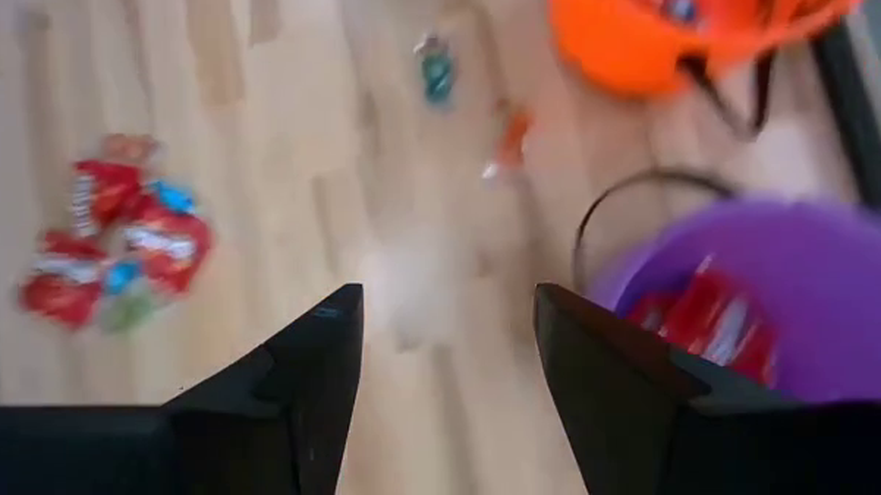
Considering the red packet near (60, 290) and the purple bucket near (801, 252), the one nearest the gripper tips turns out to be the purple bucket.
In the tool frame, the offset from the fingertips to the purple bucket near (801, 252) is 210 mm right, 53 mm down and 152 mm forward.
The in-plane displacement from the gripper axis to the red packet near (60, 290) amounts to 313 mm left and 136 mm down.
